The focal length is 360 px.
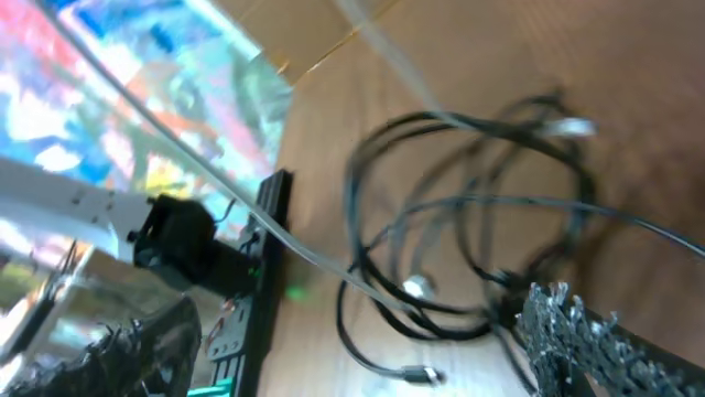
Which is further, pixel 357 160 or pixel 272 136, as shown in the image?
pixel 272 136

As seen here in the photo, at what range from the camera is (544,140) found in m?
0.318

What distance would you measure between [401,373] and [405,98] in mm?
357

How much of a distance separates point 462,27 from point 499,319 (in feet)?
1.382

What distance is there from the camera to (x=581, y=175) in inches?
10.96

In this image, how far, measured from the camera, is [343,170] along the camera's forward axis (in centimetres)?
51.2

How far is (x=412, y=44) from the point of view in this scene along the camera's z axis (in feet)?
1.909

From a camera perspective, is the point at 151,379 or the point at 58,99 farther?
the point at 58,99

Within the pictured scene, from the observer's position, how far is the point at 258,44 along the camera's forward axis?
81.6 cm

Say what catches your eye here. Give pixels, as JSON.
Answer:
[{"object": "white cable", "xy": [245, 201]}]

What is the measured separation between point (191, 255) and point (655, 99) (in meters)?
0.453

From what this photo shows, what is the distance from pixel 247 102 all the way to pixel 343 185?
22.22 inches

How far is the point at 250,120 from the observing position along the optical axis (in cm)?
98.1

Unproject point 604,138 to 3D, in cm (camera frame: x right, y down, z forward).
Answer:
(20.3, -4.6, 28.2)

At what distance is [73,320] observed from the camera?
132.2 centimetres

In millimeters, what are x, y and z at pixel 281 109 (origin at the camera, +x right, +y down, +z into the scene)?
(-179, -231, 948)

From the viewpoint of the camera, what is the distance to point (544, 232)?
27.4cm

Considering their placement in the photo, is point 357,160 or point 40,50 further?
point 40,50
